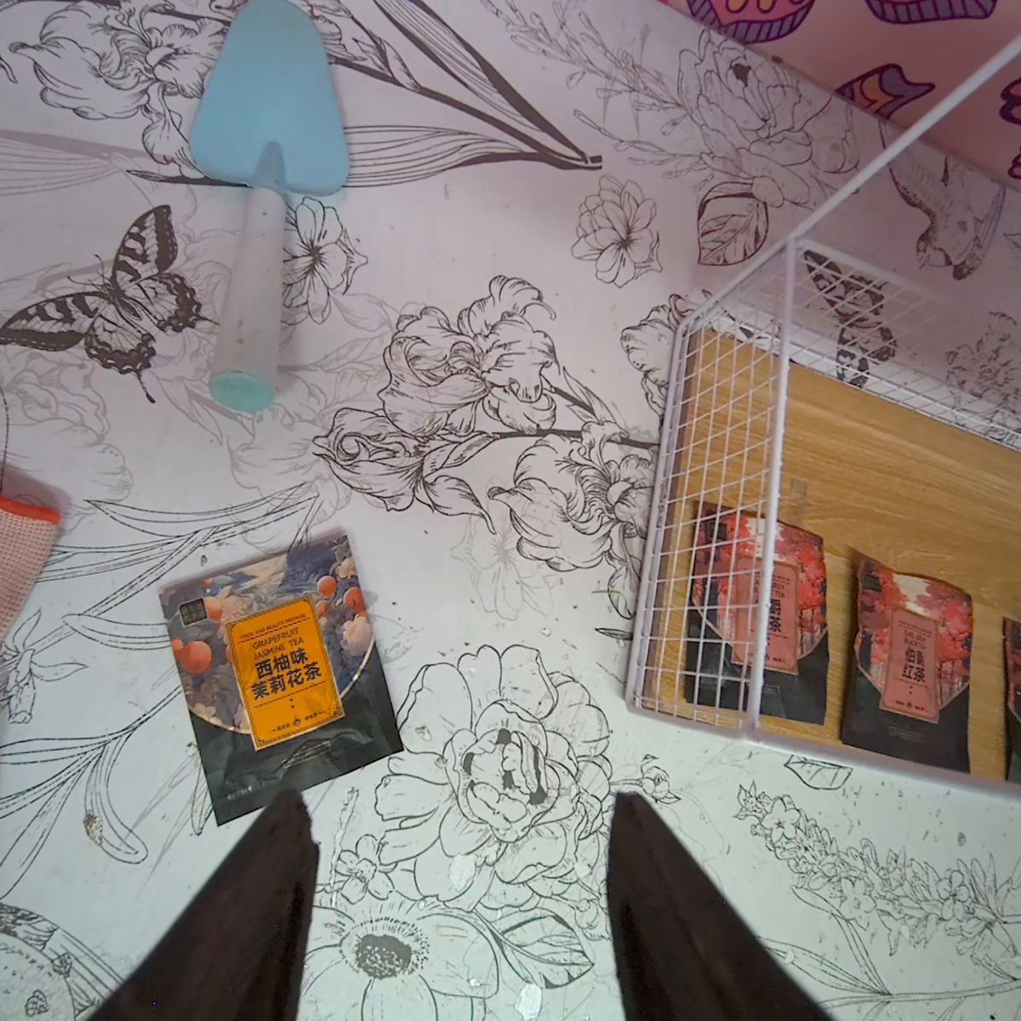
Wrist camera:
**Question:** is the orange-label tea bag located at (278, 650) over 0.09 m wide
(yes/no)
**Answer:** no

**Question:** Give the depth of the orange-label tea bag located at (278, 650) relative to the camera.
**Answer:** 0.240 m

